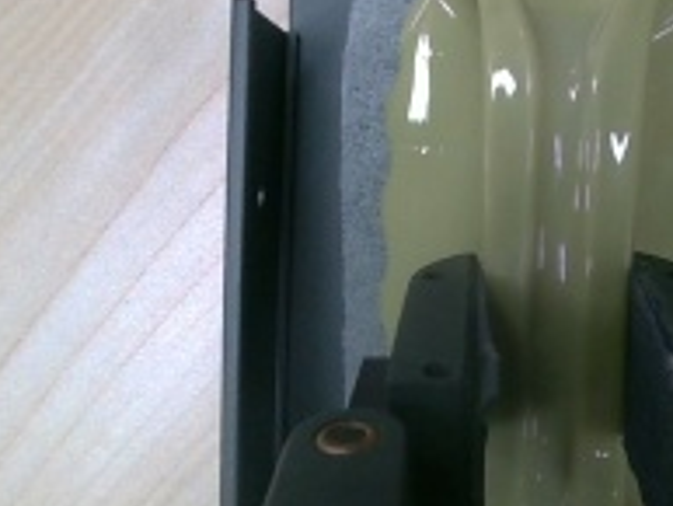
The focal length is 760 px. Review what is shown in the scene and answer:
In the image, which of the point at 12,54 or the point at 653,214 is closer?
the point at 653,214

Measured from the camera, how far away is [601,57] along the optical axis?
91 millimetres

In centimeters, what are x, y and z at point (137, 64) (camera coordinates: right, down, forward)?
(-4.0, -3.9, 16.8)

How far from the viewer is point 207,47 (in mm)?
165

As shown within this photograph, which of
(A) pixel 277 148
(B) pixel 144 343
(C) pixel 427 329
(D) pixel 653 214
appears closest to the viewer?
(C) pixel 427 329

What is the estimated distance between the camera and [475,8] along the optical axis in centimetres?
9.9

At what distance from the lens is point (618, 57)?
0.090 metres

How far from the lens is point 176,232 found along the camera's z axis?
0.172m

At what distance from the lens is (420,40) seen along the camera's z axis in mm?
109

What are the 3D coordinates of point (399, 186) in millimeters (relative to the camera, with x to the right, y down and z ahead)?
(10, -10, 118)

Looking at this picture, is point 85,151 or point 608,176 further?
point 85,151

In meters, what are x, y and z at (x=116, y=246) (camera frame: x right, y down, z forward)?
(-0.046, -0.001, 0.175)

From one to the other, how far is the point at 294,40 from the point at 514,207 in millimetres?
82

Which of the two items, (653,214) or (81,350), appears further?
(81,350)

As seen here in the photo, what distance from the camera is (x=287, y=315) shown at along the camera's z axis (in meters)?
0.167

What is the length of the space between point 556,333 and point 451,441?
2.8cm

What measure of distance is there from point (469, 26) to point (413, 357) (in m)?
0.048

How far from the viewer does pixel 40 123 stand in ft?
0.569

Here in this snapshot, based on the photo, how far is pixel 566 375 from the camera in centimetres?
9.5

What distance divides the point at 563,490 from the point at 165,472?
0.355 ft

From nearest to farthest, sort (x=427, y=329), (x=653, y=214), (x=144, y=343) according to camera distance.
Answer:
(x=427, y=329)
(x=653, y=214)
(x=144, y=343)

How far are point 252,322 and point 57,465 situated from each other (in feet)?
0.242

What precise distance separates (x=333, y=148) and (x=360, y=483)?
0.346 feet
